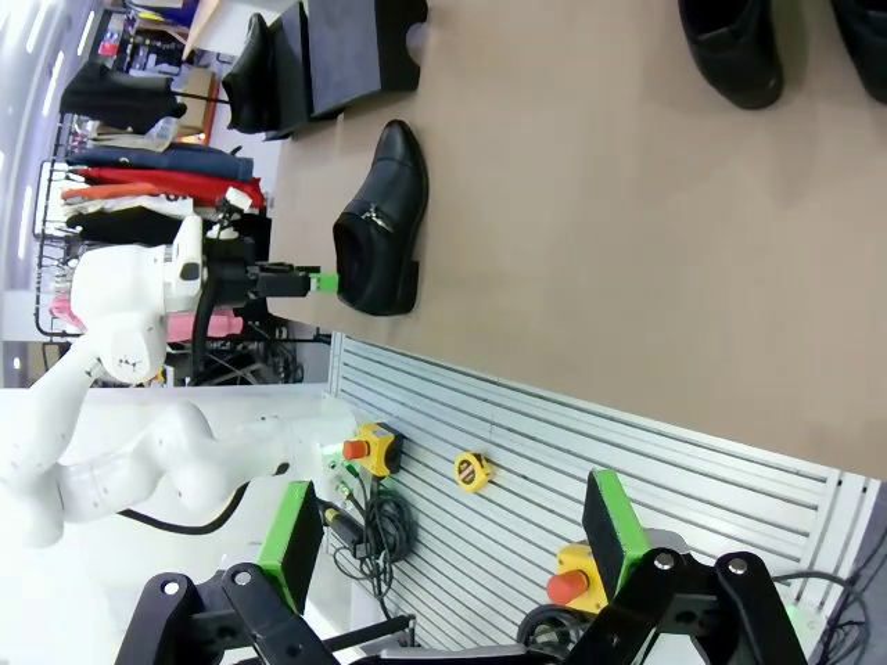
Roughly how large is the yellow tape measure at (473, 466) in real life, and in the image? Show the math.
True size ≈ 5.8 cm
Edges: (473, 453), (473, 491)
Apparent size = 491 − 453 = 38 px
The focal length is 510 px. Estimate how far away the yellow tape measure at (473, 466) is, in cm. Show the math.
Distance = focal length × true size / apparent size = 510 × 5.8 / 38 = 77.8 cm
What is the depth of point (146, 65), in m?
4.087
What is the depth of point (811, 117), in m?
0.285
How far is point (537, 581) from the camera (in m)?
0.675
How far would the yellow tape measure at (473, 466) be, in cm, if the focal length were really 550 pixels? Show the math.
Distance = focal length × true size / apparent size = 550 × 5.8 / 38 = 83.9 cm
